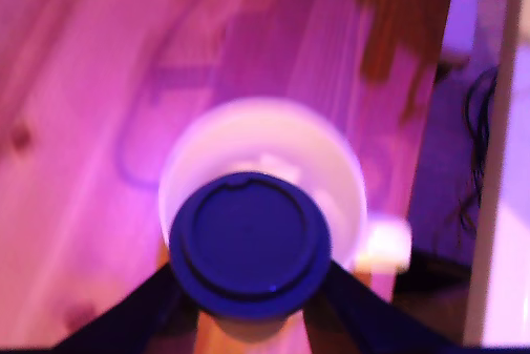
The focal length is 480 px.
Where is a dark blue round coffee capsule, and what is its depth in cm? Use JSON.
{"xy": [250, 238], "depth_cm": 8.8}
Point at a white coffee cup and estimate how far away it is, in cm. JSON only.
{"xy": [273, 142], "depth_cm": 23.4}
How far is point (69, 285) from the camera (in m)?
0.254
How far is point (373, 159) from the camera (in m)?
0.291
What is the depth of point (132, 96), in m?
0.294
